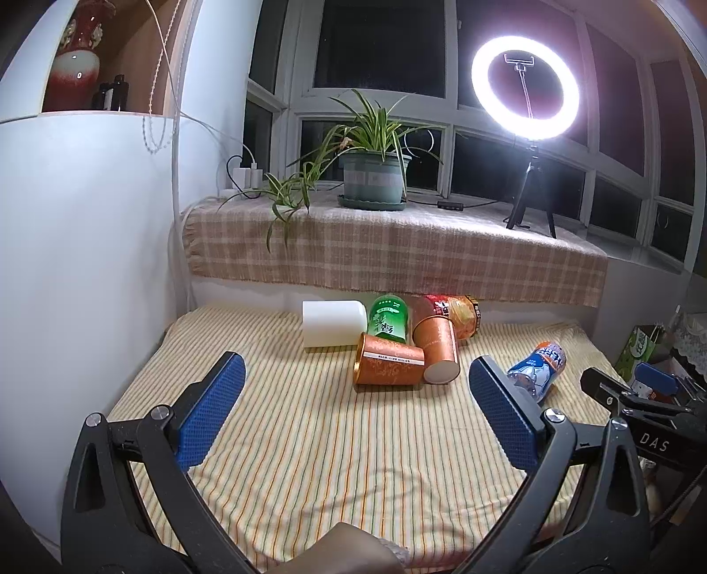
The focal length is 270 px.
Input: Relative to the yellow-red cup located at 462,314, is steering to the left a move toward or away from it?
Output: away from
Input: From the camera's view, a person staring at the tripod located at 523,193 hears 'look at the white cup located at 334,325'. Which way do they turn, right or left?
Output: left
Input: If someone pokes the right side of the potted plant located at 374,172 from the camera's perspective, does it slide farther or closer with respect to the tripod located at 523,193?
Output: farther
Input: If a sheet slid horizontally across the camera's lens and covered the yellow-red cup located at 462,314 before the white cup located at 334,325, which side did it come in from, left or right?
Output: right
